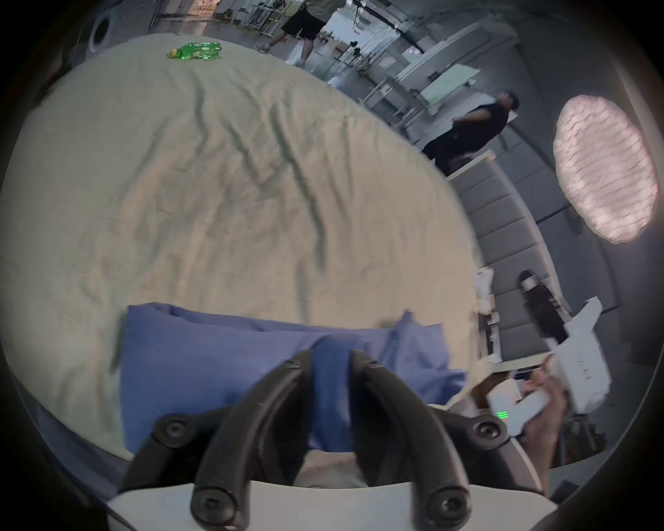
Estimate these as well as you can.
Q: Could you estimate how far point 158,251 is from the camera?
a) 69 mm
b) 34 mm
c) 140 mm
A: c) 140 mm
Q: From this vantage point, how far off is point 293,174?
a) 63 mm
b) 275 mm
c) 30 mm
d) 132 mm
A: b) 275 mm
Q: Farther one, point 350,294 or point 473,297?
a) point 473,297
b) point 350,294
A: a) point 473,297
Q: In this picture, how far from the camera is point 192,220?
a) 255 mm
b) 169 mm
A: b) 169 mm
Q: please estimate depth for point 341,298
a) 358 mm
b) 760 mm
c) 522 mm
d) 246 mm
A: d) 246 mm
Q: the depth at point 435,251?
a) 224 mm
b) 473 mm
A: b) 473 mm
